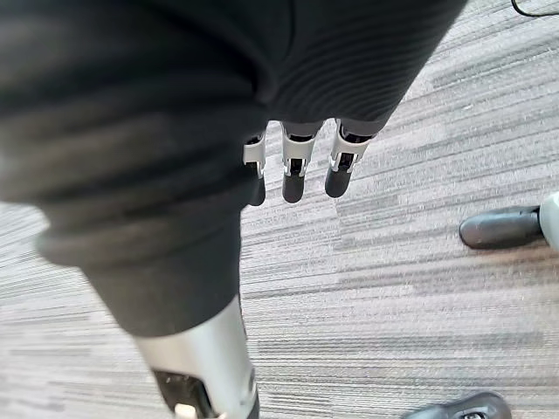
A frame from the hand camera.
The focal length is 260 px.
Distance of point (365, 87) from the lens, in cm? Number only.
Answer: 7.6
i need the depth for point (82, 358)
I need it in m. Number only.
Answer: 0.844
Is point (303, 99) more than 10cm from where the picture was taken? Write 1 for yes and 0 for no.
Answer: 0
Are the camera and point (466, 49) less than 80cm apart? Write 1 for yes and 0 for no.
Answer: 1
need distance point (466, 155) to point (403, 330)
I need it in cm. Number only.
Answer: 36.1
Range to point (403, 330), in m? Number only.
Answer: 0.522
